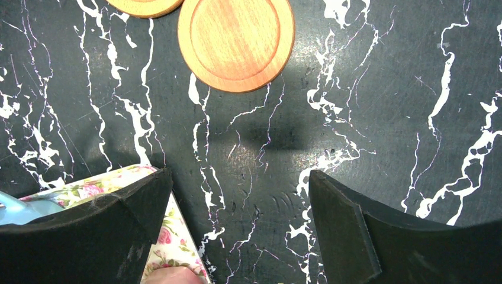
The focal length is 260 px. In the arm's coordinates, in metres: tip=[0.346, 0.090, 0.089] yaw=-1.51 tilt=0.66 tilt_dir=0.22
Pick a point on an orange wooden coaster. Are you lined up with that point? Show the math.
Orange wooden coaster: pixel (235, 32)
Spot straight below the gripper: (251, 145)
Error right in the picture ≈ -0.012 m
Error up in the picture ≈ 0.090 m
Picture right, in the arm's axes = (cos(yaw), sin(yaw)) = (cos(-1.51), sin(-1.51)) = (0.061, -0.998)
Picture up, in the arm's axes = (-sin(yaw), cos(yaw)) = (0.998, 0.061)
Move = error right * picture right + error up * picture up = -0.012 * (0.061, -0.998) + 0.090 * (0.998, 0.061) = (0.089, 0.017) m
Target = tip + move = (0.346, 0.090) + (0.089, 0.017) = (0.435, 0.107) m
Distance to move = sqrt(0.089^2 + 0.017^2) = 0.091 m
Lined up (within 0.02 m)? 0.091 >= 0.02, so no
